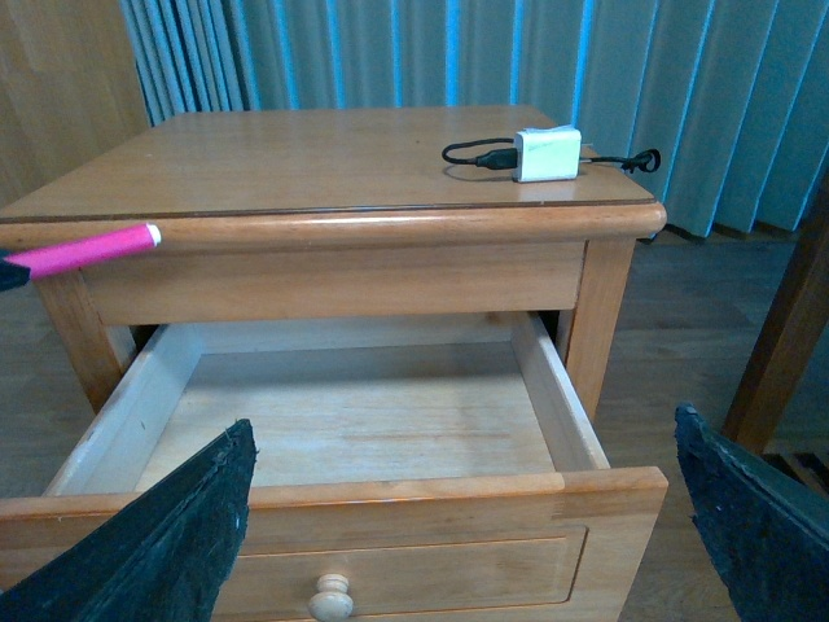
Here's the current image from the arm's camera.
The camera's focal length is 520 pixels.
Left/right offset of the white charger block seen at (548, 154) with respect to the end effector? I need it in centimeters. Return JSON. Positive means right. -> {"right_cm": 9.5}
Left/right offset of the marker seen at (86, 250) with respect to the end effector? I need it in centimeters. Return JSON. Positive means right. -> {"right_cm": -18.5}
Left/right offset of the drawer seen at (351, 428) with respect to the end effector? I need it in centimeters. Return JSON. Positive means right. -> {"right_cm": -6.5}
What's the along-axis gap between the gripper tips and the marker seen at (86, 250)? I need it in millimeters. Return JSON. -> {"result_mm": 179}
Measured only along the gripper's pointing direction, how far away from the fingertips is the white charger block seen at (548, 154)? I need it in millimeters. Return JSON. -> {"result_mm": 337}
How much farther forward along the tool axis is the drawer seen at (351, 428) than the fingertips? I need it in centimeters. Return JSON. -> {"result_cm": 27.1}
